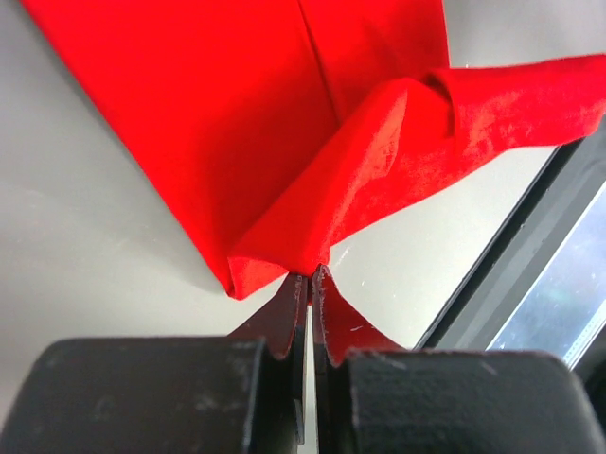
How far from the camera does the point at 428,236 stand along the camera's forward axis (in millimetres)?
351

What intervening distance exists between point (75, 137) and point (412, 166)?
0.549 ft

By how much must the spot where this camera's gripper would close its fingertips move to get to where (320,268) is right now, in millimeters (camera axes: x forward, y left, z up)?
(-11, -4, 4)

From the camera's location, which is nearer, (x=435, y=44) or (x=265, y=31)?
(x=265, y=31)

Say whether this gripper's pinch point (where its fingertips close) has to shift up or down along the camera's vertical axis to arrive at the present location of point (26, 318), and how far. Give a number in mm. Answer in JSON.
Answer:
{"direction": "down", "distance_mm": 28}

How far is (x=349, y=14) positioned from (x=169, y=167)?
0.14 meters

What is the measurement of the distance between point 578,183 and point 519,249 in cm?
12.3

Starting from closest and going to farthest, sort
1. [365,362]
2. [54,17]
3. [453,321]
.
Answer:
1. [365,362]
2. [54,17]
3. [453,321]

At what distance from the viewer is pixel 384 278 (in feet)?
1.11

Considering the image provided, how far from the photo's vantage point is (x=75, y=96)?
0.17 meters

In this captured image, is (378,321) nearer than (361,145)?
No

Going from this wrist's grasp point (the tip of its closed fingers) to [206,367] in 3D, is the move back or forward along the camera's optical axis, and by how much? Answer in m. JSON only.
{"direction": "back", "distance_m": 0.116}

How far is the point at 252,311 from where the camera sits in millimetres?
269

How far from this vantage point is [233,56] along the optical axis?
190 mm

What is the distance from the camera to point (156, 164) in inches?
7.54

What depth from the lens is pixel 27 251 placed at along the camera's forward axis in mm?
178

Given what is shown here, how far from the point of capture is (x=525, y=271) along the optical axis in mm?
490

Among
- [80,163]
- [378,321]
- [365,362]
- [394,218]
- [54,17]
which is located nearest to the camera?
[365,362]

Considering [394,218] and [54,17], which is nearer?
[54,17]

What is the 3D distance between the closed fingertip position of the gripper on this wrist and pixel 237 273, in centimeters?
8.4

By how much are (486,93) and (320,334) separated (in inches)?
6.37

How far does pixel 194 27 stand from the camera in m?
0.18

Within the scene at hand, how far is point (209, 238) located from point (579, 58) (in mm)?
226

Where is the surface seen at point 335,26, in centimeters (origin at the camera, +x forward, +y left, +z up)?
(21.3, -1.6, 11.7)

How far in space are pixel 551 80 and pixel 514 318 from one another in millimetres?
435

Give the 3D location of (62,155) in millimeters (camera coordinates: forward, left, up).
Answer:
(171, 115, 34)

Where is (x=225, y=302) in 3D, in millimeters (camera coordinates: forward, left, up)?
(254, 56, -51)
